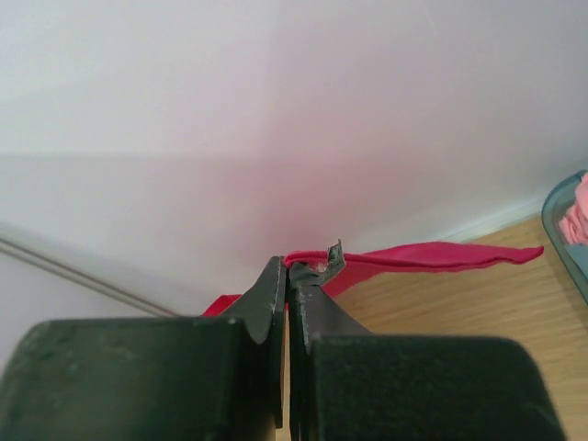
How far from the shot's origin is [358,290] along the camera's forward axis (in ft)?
2.74

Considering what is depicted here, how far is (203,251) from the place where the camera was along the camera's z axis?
0.83 meters

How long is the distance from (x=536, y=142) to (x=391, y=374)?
2.212 feet

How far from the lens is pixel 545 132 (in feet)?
1.83

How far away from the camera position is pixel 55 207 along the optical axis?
28.71 inches

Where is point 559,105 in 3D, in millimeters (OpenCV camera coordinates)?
(387, -168, 520)

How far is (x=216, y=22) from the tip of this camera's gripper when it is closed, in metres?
0.41

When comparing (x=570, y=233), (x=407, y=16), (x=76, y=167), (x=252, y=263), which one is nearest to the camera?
(x=407, y=16)

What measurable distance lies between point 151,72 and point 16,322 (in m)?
0.67

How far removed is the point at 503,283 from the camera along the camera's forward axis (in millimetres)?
627

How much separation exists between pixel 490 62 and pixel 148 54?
458mm

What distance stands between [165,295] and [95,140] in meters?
0.54

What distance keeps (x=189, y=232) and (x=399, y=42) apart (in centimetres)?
54.8

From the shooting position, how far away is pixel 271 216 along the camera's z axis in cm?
73.0

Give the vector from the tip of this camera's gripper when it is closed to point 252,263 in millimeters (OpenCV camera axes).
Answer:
(-101, 85, 715)

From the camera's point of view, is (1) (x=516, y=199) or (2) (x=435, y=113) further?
(1) (x=516, y=199)

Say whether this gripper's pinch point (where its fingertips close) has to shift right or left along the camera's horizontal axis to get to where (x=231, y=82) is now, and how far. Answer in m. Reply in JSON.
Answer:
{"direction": "left", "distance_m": 0.089}

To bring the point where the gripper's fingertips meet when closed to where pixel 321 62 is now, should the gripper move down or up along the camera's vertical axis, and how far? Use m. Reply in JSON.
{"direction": "up", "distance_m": 0.229}

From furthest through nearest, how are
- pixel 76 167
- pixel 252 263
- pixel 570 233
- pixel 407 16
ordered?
pixel 252 263, pixel 76 167, pixel 570 233, pixel 407 16

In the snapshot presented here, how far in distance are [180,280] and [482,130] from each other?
76.6cm

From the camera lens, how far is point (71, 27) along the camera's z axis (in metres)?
0.46

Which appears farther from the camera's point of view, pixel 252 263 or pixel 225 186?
pixel 252 263

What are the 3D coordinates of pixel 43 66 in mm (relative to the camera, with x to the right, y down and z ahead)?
(-354, -216, 500)

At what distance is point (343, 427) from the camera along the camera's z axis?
2.9cm

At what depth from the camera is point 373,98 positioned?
0.52m

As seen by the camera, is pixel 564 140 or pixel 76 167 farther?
pixel 76 167

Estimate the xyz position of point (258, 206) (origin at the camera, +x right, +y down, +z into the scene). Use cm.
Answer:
(-7.2, -2.7, 70.7)
